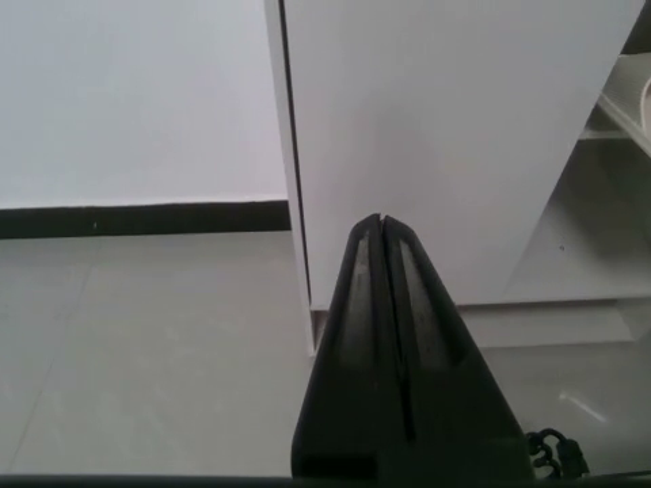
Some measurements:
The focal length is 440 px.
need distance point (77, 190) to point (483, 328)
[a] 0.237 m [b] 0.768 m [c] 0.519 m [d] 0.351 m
[b] 0.768 m
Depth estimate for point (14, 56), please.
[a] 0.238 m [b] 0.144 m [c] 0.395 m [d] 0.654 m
[d] 0.654 m
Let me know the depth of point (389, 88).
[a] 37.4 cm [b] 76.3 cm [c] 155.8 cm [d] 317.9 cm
[a] 37.4 cm
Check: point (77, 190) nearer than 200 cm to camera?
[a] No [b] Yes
[b] Yes
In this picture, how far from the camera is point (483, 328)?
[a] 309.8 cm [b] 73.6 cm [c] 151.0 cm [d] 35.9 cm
[b] 73.6 cm
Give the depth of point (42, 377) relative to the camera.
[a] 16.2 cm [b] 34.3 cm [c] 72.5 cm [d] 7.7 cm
[c] 72.5 cm
